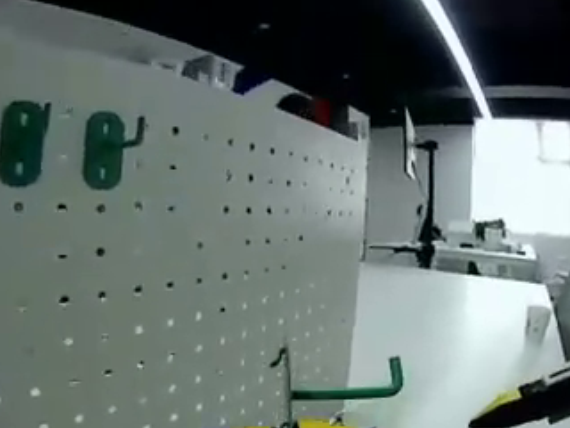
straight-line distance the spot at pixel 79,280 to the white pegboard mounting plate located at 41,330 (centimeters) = 3.7
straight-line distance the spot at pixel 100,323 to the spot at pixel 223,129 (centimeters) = 16.3
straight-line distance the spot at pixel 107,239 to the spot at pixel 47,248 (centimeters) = 3.9
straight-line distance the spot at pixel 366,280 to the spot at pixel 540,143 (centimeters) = 465.9
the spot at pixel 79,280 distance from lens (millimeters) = 189
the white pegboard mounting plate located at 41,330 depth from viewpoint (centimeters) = 16.8
